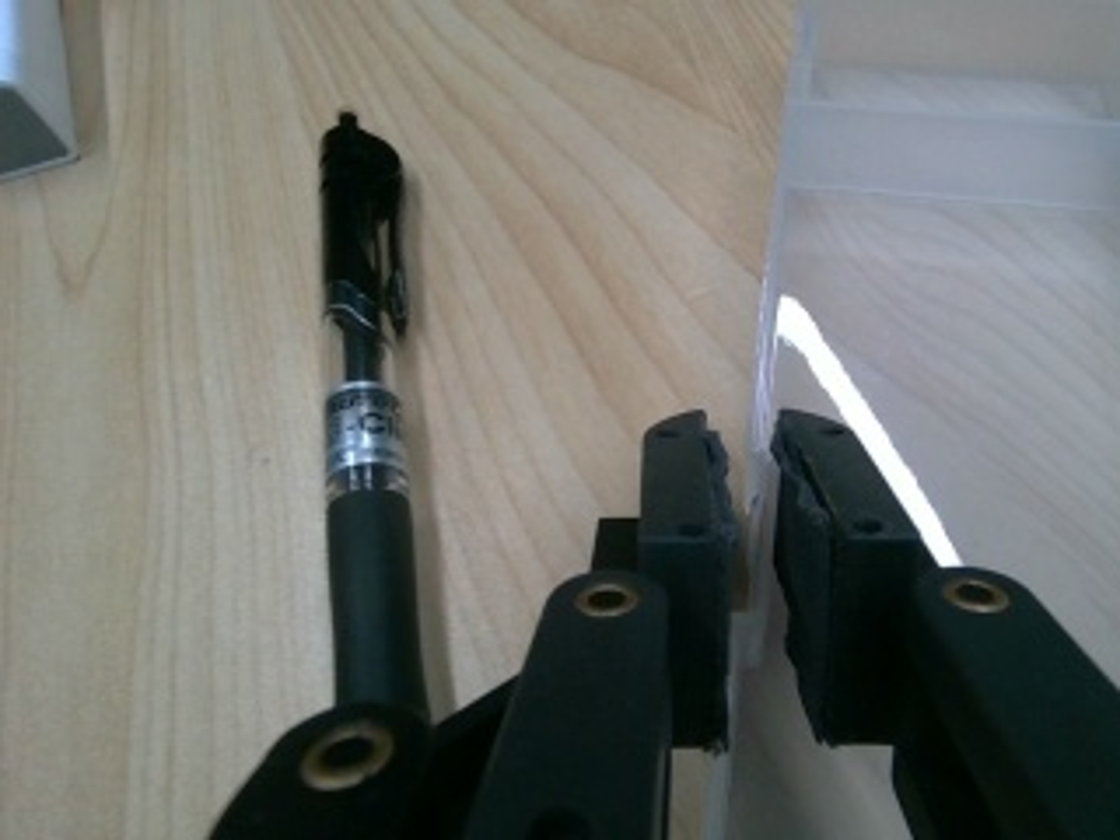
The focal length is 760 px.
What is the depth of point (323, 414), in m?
0.128
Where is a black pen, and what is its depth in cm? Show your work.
Location: (372, 554)
Endpoints: (325, 415), (398, 412)
Apparent size = sqrt((398 - 325)^2 + (415 - 412)^2) = 73 px
Actual size ≈ 1.1 cm
Distance = focal length * actual size / apparent size = 760 * 1.1 / 73 = 11.5 cm
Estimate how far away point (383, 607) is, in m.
0.102
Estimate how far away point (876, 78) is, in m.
0.168
